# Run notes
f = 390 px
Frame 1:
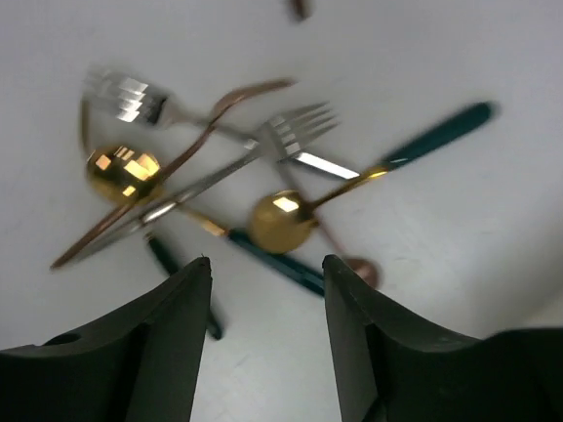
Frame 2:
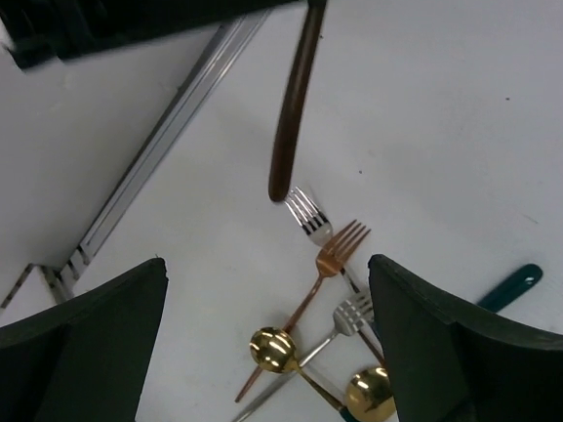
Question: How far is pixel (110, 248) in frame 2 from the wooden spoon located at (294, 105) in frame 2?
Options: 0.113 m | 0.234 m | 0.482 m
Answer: 0.482 m

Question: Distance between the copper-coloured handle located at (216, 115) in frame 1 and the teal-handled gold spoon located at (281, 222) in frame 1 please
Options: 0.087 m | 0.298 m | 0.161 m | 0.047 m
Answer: 0.087 m

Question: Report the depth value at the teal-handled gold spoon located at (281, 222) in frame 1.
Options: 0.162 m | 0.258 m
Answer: 0.258 m

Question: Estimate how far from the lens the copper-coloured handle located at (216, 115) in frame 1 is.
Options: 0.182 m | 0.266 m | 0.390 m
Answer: 0.266 m

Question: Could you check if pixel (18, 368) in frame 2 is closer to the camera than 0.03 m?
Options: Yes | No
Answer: No

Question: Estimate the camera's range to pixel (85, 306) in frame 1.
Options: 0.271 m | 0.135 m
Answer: 0.271 m

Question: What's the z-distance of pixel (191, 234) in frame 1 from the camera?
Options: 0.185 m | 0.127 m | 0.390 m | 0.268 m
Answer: 0.268 m

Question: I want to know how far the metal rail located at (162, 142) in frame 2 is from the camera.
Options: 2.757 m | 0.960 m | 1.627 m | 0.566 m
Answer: 0.566 m

